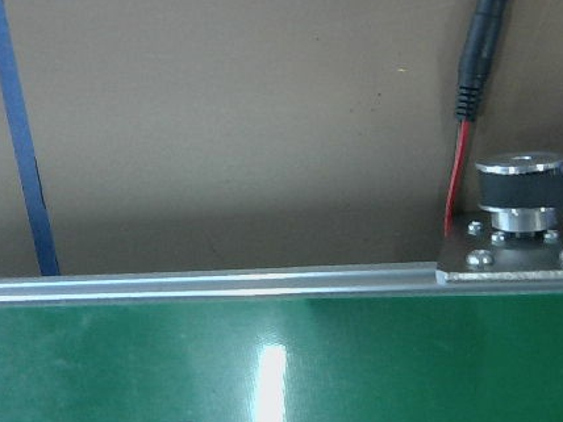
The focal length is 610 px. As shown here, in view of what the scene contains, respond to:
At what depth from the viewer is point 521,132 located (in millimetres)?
210

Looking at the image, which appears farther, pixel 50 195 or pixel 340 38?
pixel 50 195

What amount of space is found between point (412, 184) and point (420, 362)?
8.0 centimetres

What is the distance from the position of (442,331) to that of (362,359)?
2.5 cm

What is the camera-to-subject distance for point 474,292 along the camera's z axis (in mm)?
158

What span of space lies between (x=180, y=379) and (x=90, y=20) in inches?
5.95

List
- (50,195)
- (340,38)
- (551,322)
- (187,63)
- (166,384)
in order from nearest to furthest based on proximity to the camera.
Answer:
1. (551,322)
2. (166,384)
3. (340,38)
4. (187,63)
5. (50,195)

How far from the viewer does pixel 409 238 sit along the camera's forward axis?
0.760 ft

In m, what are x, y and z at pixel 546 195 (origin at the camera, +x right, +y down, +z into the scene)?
(0.075, -0.004, 0.167)

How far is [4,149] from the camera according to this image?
0.283 meters

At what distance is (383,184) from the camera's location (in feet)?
0.756

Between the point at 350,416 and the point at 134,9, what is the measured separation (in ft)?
0.575

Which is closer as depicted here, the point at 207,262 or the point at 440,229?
the point at 440,229

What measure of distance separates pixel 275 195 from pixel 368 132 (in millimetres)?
46

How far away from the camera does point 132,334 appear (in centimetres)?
19.6

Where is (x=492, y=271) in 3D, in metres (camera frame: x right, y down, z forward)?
(0.056, 0.016, 0.158)

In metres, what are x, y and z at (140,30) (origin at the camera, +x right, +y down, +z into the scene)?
(-0.056, -0.072, 0.249)

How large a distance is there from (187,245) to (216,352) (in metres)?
0.084

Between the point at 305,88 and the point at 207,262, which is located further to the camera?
the point at 207,262

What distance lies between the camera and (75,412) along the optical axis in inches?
8.32

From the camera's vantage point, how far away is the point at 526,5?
200 mm

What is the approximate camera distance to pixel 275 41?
0.760ft

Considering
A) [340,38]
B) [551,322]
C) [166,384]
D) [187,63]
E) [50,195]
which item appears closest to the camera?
[551,322]
